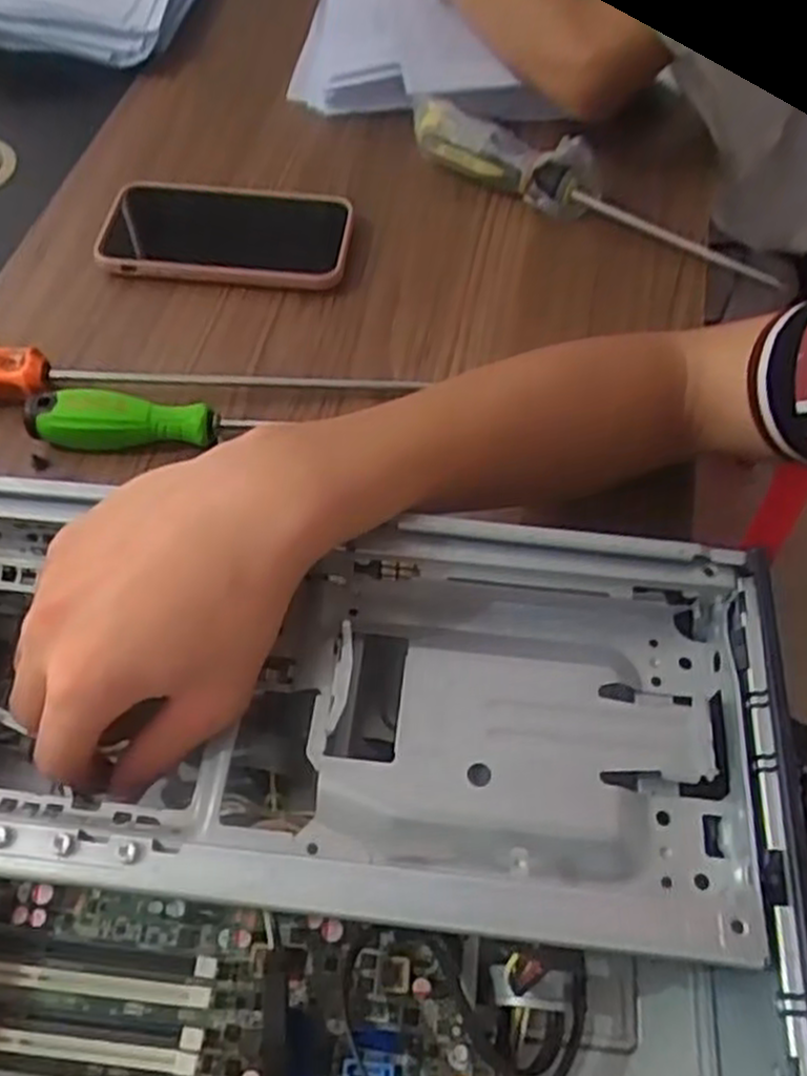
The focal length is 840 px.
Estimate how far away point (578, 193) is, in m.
0.52
